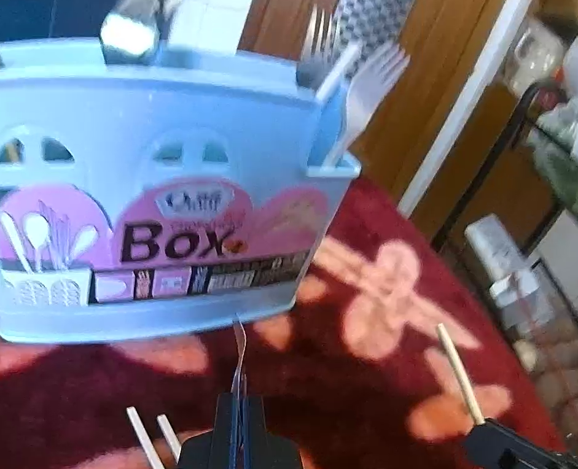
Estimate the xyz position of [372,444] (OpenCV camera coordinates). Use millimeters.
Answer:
(48, 109, 178)

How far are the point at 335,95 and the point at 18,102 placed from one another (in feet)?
0.54

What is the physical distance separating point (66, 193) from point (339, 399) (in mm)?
172

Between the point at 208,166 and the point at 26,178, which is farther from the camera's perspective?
the point at 208,166

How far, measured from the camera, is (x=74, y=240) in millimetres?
137

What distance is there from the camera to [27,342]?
0.520 feet

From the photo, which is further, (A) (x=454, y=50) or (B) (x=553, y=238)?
(A) (x=454, y=50)

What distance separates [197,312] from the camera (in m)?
0.20

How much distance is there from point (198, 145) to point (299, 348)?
0.453ft

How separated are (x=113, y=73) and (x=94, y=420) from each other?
14.3 centimetres

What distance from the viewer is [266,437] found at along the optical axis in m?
0.09

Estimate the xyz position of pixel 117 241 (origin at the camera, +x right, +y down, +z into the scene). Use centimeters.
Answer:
(-7.0, 0.1, 14.6)

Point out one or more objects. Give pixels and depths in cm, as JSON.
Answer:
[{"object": "light blue utensil box", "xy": [153, 193], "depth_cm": 14.0}, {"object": "metal spoon", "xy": [129, 31], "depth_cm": 14.8}]

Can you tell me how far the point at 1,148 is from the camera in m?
0.10

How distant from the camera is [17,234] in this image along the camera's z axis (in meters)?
0.12

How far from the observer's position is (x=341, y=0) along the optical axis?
1234 mm

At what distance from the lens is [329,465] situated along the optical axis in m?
0.16

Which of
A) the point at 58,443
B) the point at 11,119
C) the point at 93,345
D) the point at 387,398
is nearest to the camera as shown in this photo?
the point at 11,119
